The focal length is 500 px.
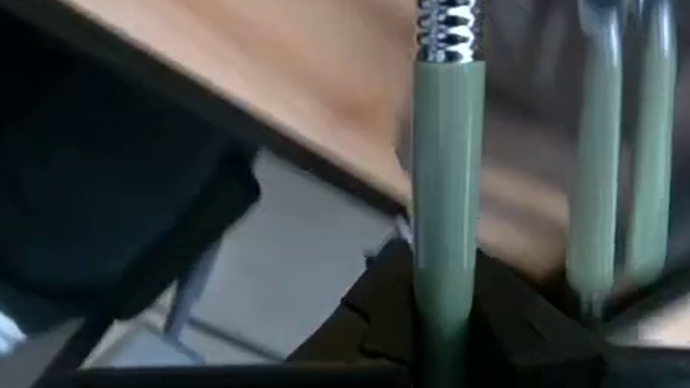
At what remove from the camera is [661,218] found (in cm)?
19.5

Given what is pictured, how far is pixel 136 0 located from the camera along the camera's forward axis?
254mm

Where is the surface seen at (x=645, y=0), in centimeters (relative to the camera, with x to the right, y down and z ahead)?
(10.7, -6.9, 16.5)

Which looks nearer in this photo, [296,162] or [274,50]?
[274,50]

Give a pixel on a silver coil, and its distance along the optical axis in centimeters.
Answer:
[447,26], 6.7 centimeters

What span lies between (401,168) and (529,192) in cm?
7.9

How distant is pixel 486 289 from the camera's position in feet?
0.256

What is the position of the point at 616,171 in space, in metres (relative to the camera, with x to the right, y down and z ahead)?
(0.106, -0.009, 0.186)

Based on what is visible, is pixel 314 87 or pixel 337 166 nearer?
pixel 314 87

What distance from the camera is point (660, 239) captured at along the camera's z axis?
19.8 centimetres

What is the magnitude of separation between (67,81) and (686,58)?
1.372ft

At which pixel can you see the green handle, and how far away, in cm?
(445, 233), 7.4 cm

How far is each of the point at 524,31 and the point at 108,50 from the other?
220 mm

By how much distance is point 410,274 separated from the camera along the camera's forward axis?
85 millimetres

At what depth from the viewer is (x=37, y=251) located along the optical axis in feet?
1.814

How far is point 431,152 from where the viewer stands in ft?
0.233

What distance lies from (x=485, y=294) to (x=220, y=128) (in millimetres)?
245

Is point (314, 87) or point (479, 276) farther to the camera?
point (314, 87)

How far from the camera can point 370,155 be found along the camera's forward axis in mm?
294
